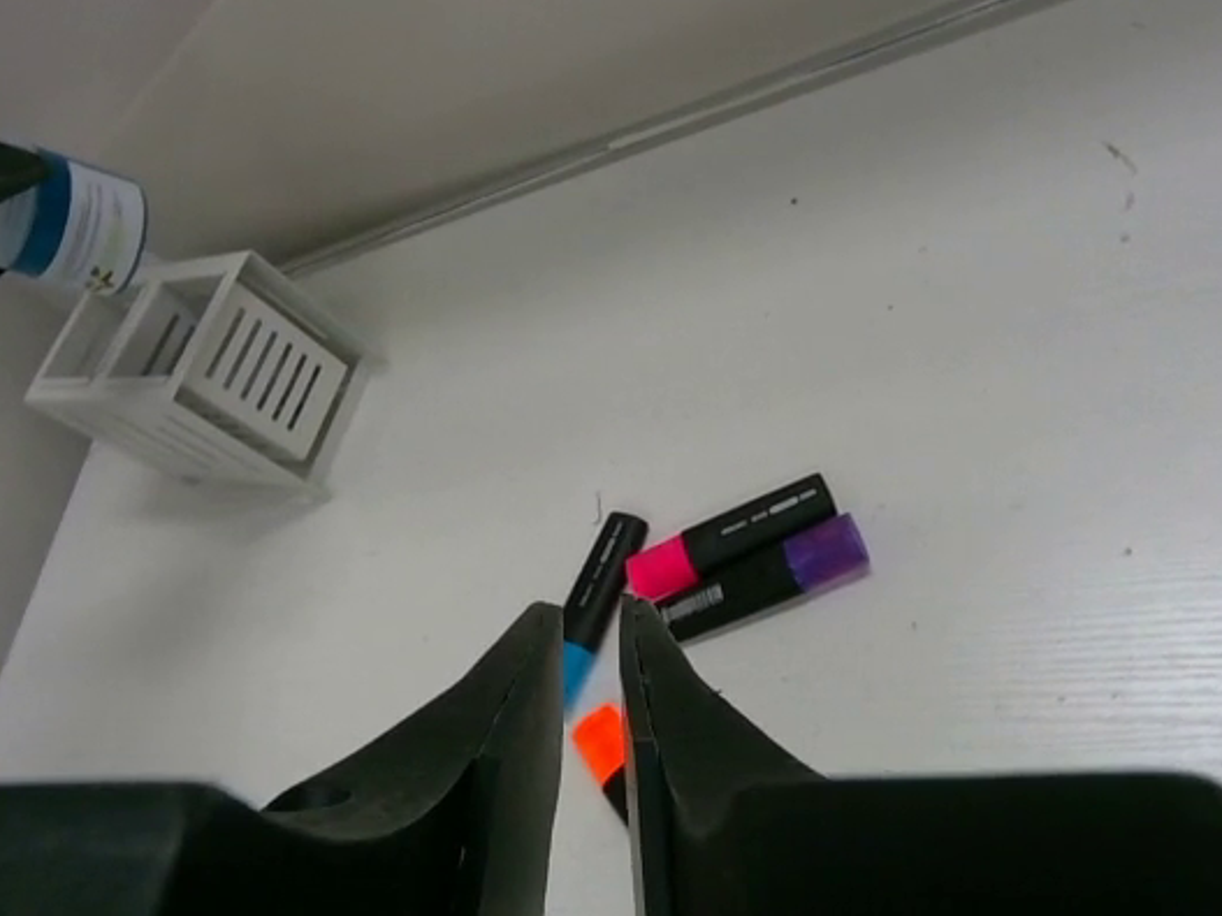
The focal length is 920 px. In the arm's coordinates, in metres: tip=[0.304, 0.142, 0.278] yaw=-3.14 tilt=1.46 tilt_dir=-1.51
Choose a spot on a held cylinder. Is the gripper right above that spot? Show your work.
Held cylinder: pixel (82, 219)
Spot straight below the gripper: (956, 878)
Offset right in the image ≈ -0.310 m
Offset up in the image ≈ 0.299 m
Image right, in the arm's axes = (cos(yaw), sin(yaw)) = (cos(-3.14), sin(-3.14)) = (-1.000, -0.002)
Image up, in the arm's axes = (-sin(yaw), cos(yaw)) = (0.002, -1.000)
Move = offset right × image right + offset up × image up = -0.310 × (-1.000, -0.002) + 0.299 × (0.002, -1.000) = (0.311, -0.298) m
Target = tip + move = (0.304, 0.142) + (0.311, -0.298) = (0.615, -0.156) m
Distance to move = √(0.311² + (-0.298)²) = 0.431 m
Lined up (within 0.02 m)? 0.431 ≥ 0.02, so no
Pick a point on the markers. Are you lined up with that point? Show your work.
Markers: pixel (722, 539)
Spot straight below the gripper: (956, 878)
Offset right in the image ≈ -0.073 m
Offset up in the image ≈ 0.155 m
Image right, in the arm's axes = (cos(yaw), sin(yaw)) = (cos(-3.14), sin(-3.14)) = (-1.000, -0.002)
Image up, in the arm's axes = (-sin(yaw), cos(yaw)) = (0.002, -1.000)
Move = offset right × image right + offset up × image up = -0.073 × (-1.000, -0.002) + 0.155 × (0.002, -1.000) = (0.073, -0.155) m
Target = tip + move = (0.304, 0.142) + (0.073, -0.155) = (0.377, -0.013) m
Distance to move = √(0.073² + (-0.155)²) = 0.171 m
Lined up (within 0.02 m)? 0.171 ≥ 0.02, so no
